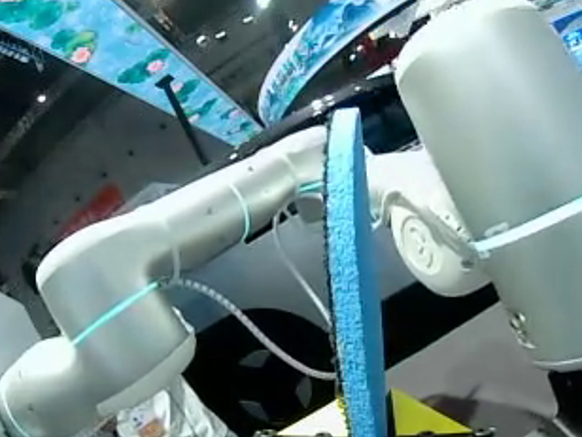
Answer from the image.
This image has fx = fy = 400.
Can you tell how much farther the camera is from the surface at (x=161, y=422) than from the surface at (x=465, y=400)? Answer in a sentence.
Compared with the surface at (x=465, y=400), the surface at (x=161, y=422) is farther from the lens by 0.522 m.
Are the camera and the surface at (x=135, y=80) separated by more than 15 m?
no
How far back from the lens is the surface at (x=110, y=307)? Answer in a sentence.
The camera is separated from the surface at (x=110, y=307) by 0.362 m.
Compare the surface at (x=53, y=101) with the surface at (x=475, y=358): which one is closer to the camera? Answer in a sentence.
When the surface at (x=53, y=101) and the surface at (x=475, y=358) are compared by distance to the camera, the closer is the surface at (x=475, y=358).
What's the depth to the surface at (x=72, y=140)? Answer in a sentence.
The distance from the camera to the surface at (x=72, y=140) is 6.938 m.
